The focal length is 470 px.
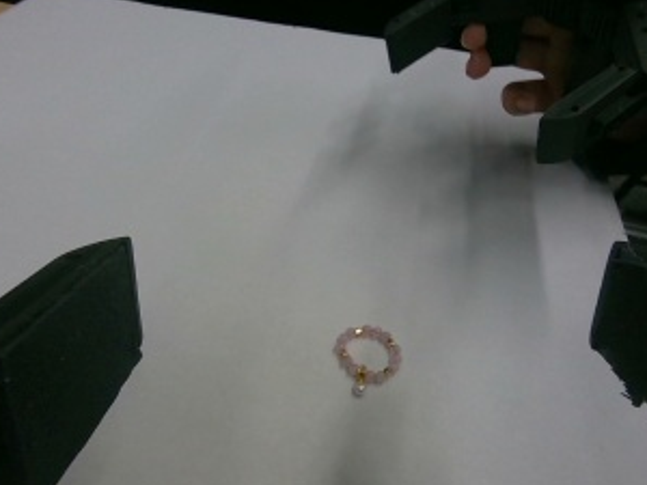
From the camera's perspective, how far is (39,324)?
0.204 feet

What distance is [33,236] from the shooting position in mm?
235

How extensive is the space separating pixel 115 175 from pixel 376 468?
0.695ft

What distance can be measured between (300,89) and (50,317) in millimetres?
317

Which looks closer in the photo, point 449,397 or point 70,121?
point 449,397

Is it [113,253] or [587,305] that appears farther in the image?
[587,305]

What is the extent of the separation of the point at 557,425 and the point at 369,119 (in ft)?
0.740

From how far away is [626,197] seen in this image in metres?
1.159

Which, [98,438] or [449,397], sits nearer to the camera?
[98,438]

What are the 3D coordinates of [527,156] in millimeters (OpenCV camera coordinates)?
(138, -59, 317)

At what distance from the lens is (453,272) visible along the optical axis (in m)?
0.240

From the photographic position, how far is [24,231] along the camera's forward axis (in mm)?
237

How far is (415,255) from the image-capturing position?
9.69 inches

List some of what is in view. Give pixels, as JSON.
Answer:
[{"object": "pink bracelet", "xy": [365, 358]}]

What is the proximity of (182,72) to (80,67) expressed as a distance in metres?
0.076

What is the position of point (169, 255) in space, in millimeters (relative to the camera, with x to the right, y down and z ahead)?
(-77, 6, 233)

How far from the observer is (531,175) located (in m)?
0.303

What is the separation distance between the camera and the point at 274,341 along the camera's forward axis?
20.4 cm
